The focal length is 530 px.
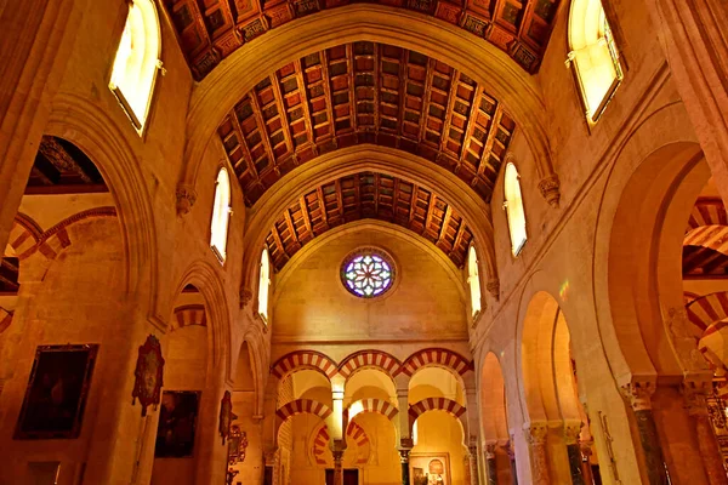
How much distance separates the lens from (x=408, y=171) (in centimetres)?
1327

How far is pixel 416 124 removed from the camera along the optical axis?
1239cm

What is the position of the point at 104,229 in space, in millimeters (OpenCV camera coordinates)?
(-3843, -189, 7832)

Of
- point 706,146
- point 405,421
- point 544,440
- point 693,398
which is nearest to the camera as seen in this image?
point 706,146

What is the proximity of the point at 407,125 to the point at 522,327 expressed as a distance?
18.0 feet

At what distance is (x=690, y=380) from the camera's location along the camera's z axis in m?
5.82

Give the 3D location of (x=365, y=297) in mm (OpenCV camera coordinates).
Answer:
(54, 1647, 15750)

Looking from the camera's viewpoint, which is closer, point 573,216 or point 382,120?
point 573,216

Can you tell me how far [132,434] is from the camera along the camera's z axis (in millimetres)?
6633

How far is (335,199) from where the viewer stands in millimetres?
15523

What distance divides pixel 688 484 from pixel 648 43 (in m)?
4.70

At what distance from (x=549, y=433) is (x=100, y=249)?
8.02 metres

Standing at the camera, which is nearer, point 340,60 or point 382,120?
point 340,60

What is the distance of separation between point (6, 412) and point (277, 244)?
8948 millimetres

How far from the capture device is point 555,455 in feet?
30.2

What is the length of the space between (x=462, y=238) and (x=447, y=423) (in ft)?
27.1

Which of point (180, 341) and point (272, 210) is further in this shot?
point (272, 210)

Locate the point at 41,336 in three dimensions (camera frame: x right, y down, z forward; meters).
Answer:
(-4.37, 1.28, 7.17)

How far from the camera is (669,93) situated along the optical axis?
5227 mm

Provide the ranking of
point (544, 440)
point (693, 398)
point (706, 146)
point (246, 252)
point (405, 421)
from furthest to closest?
point (405, 421) → point (246, 252) → point (544, 440) → point (693, 398) → point (706, 146)

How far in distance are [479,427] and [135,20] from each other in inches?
476

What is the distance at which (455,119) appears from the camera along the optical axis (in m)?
11.5

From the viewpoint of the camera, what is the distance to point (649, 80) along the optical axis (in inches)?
216
